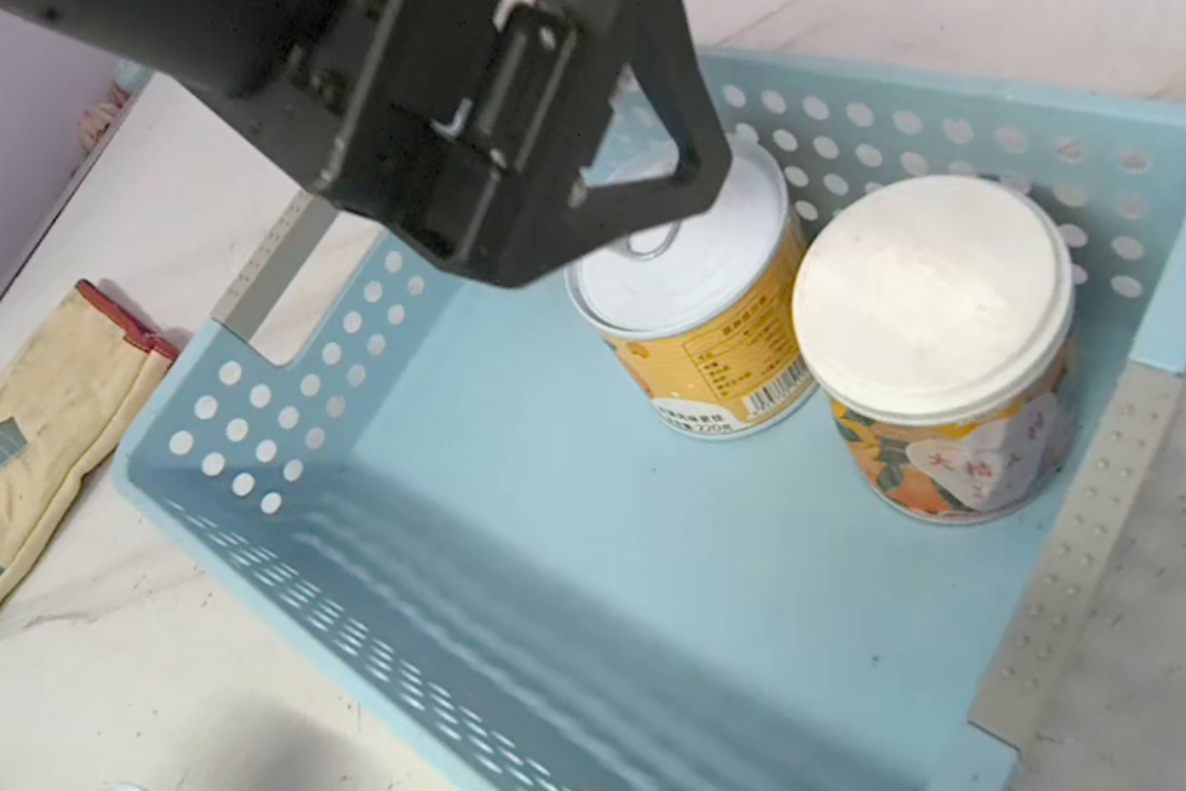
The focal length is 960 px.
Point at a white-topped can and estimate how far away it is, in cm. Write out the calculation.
Position in the image: (931, 294)
Opposite edges: (934, 176), (934, 521)
Span in pixels = 521 - 176 = 345 px
Actual span ≈ 9.1 cm
Depth = focal length · actual span / span in pixels = 960 · 9.1 / 345 = 25.3 cm
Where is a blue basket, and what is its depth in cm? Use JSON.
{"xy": [712, 670], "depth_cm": 29.4}
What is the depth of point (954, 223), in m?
0.243
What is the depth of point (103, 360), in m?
0.516
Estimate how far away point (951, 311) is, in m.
0.233
